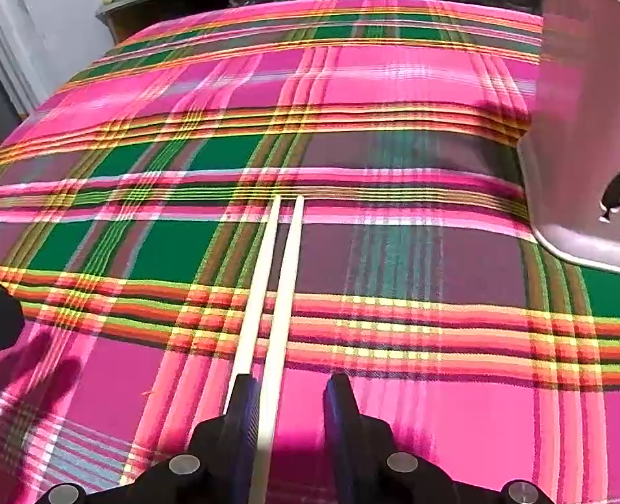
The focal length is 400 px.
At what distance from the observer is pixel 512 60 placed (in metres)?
0.279

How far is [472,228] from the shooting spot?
16.2 centimetres

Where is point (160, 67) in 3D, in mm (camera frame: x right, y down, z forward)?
(-149, -193, 358)

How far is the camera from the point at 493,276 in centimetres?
14.5

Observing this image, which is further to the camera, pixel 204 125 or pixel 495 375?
pixel 204 125

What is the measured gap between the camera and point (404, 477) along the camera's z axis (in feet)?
0.233

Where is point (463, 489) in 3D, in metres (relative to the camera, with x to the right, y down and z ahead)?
(0.034, 0.050, 0.070)

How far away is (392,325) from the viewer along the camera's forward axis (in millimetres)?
138

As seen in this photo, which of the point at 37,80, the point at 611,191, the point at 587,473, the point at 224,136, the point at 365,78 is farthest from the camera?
the point at 37,80

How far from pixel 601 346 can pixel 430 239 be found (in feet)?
0.273

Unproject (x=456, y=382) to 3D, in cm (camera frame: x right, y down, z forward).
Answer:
(4.9, 4.2, 12.0)

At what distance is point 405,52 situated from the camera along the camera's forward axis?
29.3 cm

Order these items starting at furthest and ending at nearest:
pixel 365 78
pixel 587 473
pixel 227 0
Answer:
pixel 227 0, pixel 365 78, pixel 587 473

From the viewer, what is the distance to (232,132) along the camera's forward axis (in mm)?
241

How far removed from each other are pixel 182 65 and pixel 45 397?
0.320 metres

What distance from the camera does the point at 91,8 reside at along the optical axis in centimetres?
102.3

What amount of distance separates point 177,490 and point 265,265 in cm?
10.7

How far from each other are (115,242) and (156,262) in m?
0.034

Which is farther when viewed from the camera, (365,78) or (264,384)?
(365,78)

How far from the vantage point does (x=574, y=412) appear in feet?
0.345

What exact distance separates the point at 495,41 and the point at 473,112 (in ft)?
0.540

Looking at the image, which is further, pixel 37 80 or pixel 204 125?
pixel 37 80

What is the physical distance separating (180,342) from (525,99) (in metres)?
0.261
